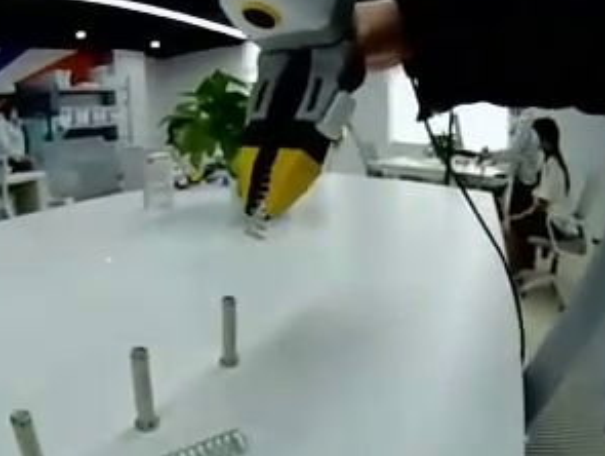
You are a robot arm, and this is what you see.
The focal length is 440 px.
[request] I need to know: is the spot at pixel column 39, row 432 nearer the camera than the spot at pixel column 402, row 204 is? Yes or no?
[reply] yes
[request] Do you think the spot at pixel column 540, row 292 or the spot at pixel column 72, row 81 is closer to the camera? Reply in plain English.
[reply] Pretty sure it's the spot at pixel column 540, row 292.
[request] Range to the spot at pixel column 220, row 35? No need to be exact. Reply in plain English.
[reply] It's about 6.2 metres away.
